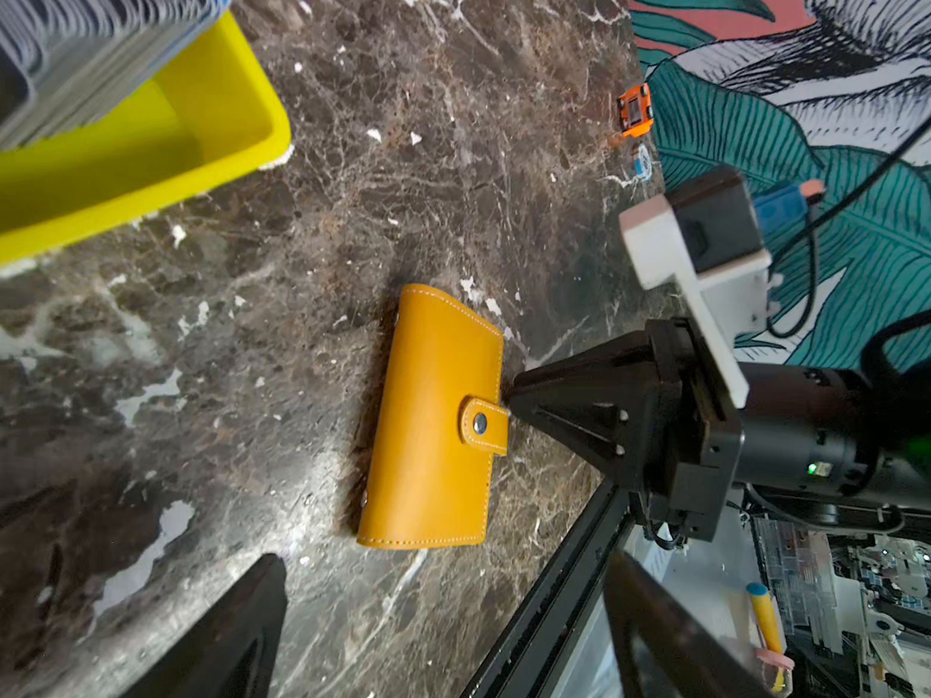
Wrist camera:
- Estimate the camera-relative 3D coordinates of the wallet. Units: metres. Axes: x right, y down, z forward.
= 0.001, 0.032, 0.179
